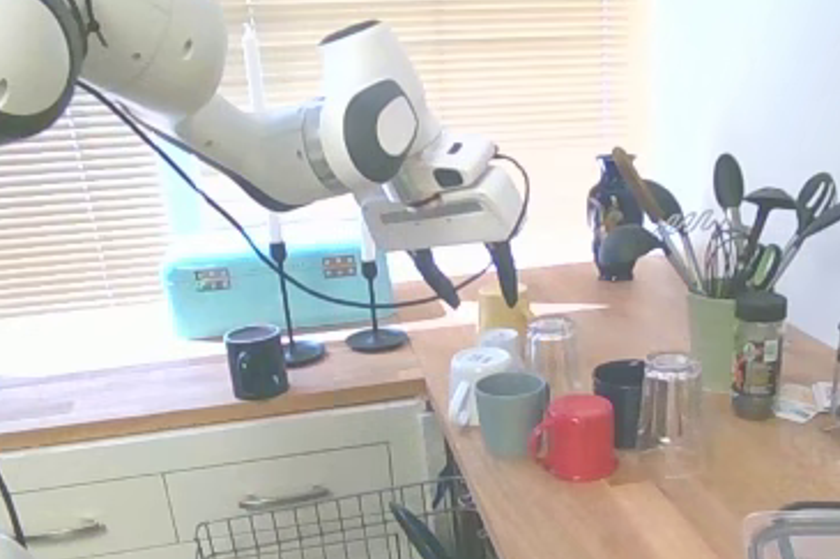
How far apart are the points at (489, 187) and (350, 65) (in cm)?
18.2
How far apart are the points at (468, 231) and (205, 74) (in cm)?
37.8
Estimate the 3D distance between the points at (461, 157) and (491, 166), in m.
0.038
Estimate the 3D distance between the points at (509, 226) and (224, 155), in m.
0.300
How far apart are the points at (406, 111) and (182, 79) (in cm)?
26.0
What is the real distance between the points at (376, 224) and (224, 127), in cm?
24.9
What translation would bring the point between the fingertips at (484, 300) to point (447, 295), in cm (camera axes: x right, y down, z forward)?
-4.5, -0.6, 0.5
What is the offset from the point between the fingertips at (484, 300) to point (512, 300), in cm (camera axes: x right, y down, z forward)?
3.2, 0.4, -3.7
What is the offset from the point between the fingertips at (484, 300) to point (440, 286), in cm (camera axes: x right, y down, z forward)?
-5.3, -1.7, -0.1
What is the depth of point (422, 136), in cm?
93.2
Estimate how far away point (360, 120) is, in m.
0.830
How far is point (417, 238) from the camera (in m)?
1.039
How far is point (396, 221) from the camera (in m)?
1.036
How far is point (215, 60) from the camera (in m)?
0.677
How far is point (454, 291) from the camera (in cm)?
111.0
